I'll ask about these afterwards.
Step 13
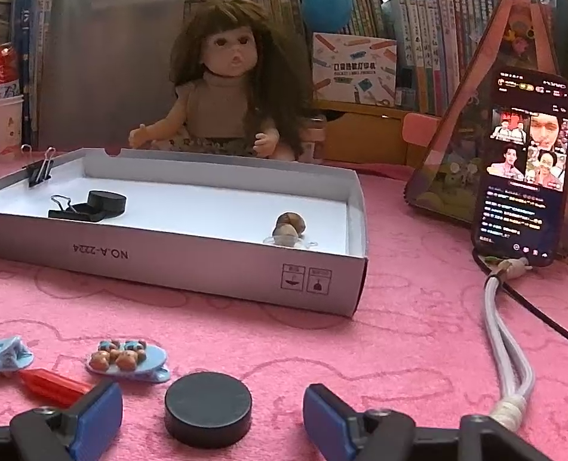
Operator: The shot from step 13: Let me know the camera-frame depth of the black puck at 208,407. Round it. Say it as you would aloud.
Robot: Fifteen centimetres
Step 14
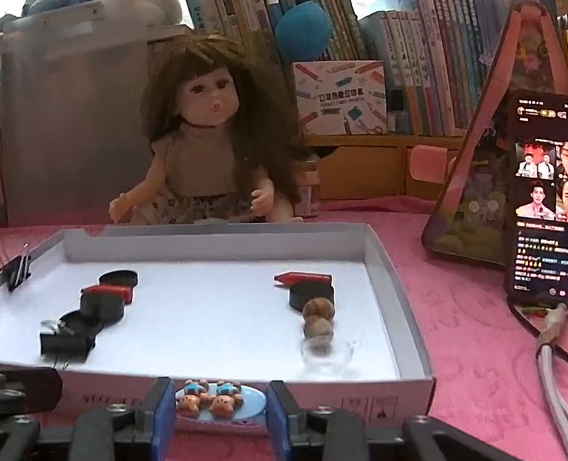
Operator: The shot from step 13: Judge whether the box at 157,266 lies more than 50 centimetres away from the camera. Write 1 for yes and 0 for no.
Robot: 0
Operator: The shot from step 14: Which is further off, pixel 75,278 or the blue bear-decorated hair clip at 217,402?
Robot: Pixel 75,278
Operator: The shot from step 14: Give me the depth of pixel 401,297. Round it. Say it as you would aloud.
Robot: Twenty-seven centimetres
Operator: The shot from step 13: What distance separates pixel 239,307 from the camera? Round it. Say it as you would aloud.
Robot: Twenty-four centimetres
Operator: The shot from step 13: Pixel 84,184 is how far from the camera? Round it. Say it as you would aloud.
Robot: Forty-four centimetres
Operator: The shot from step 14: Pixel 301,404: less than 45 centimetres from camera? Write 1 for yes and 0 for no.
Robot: 1
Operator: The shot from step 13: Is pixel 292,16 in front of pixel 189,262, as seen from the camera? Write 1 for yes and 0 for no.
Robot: 0
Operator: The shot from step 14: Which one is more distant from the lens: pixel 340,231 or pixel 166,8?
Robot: Pixel 166,8
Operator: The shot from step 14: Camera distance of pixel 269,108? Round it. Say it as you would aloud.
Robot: Forty-nine centimetres
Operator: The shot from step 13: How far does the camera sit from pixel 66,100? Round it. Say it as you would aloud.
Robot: Sixty-one centimetres
